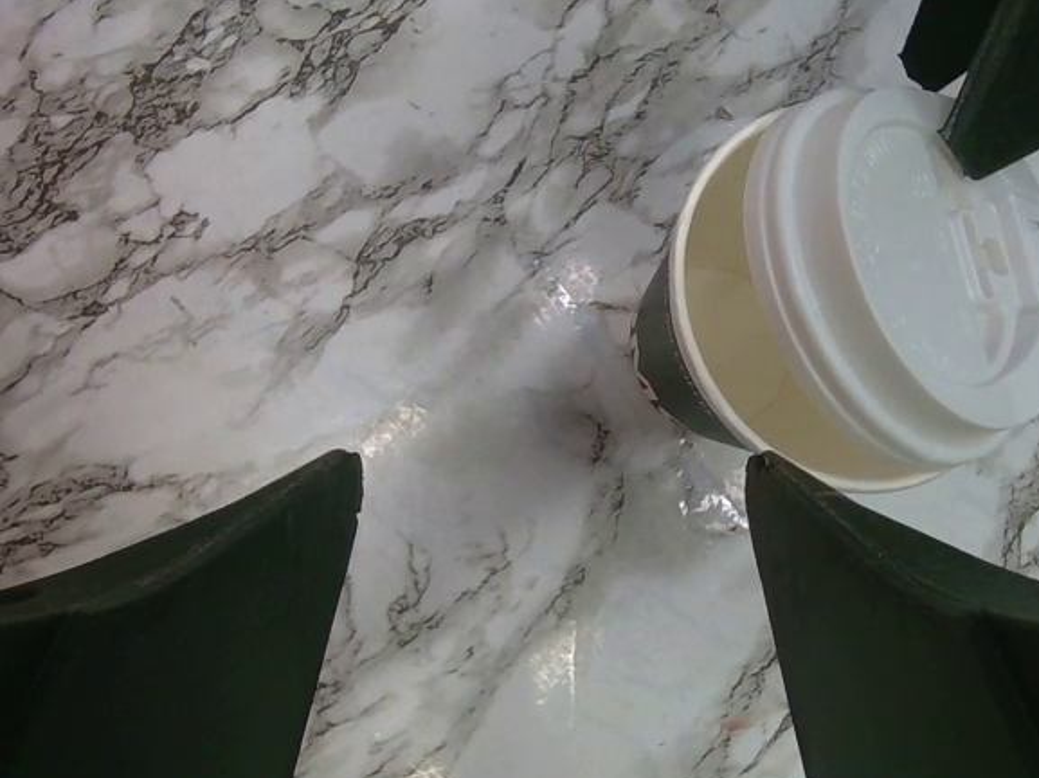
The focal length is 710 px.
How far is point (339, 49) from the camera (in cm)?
25.7
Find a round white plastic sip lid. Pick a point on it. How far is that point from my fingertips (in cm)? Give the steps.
Where the fingertips would meet: at (550, 468), depth: about 14.9 cm
Round white plastic sip lid: at (913, 281), depth: about 14.3 cm
Ahead = object depth - fingertip depth = 14.3 - 14.9 = -0.6 cm
Right of the fingertips: about 7.4 cm
Down from the fingertips: about -3.9 cm
Distance = sqrt(ahead^2 + right^2 + down^2) = sqrt((-0.6)^2 + 7.4^2 + (-3.9)^2) = 8.4 cm
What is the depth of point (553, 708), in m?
0.249
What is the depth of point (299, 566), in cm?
11.8
